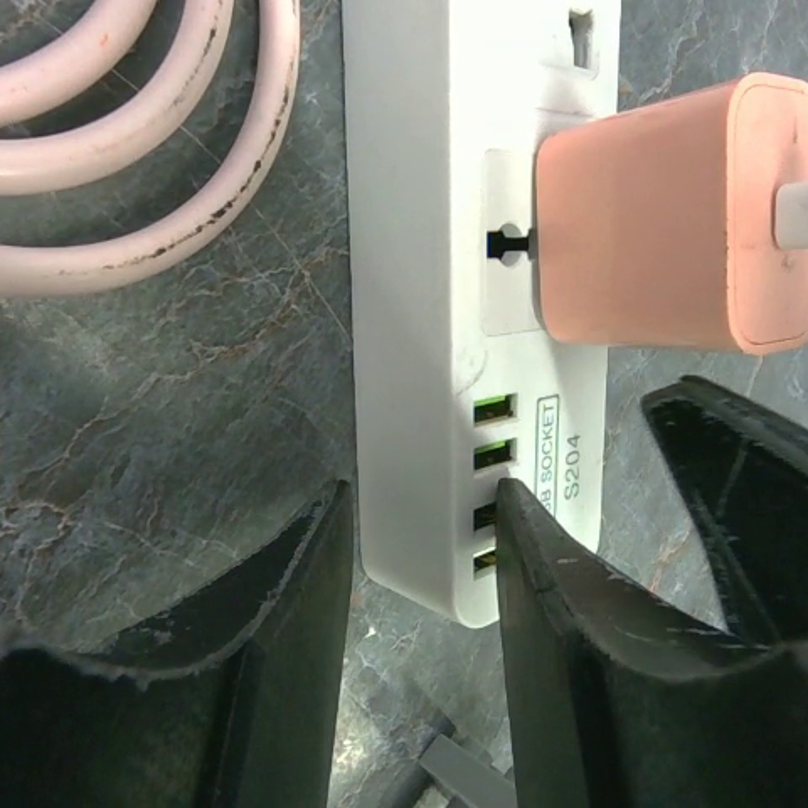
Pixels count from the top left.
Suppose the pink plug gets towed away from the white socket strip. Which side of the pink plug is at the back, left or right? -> Left.
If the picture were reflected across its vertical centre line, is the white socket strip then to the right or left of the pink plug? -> Right.
